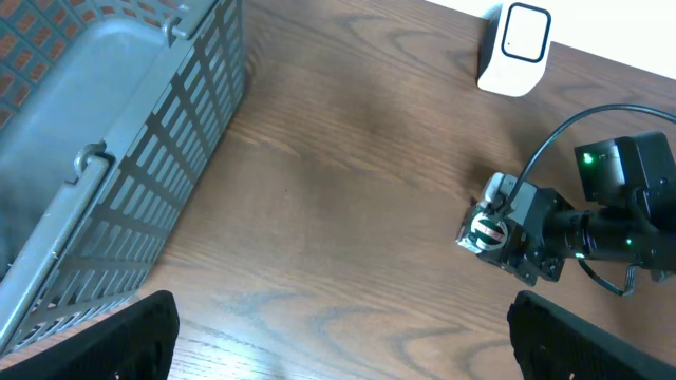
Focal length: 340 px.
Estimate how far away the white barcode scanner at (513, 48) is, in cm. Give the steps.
Physical span ≈ 10.3 cm
Edge pixels: (482, 42), (547, 55)
Span in pixels = √((547 − 482)² + (55 − 42)²) = 66 px
Distance = focal length × physical span ÷ span in pixels = 340 × 10.3 ÷ 66 = 53.1 cm
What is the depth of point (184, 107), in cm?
30.6
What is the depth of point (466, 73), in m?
0.588
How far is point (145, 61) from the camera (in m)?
0.506
